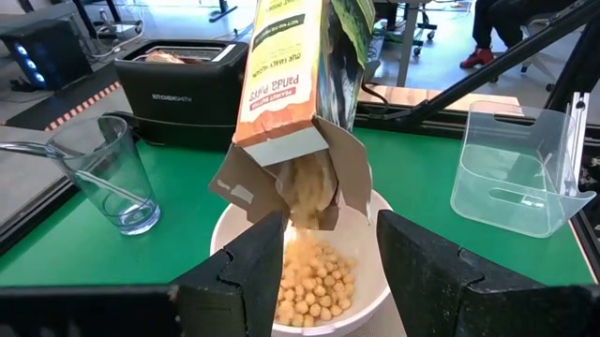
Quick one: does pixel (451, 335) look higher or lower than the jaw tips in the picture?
lower
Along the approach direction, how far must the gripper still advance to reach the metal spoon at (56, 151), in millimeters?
roughly 207 millimeters
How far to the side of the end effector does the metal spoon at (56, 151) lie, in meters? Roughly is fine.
0.27 meters to the left
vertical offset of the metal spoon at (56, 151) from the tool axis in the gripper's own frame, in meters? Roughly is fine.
0.03 meters down
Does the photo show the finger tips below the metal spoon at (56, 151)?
yes
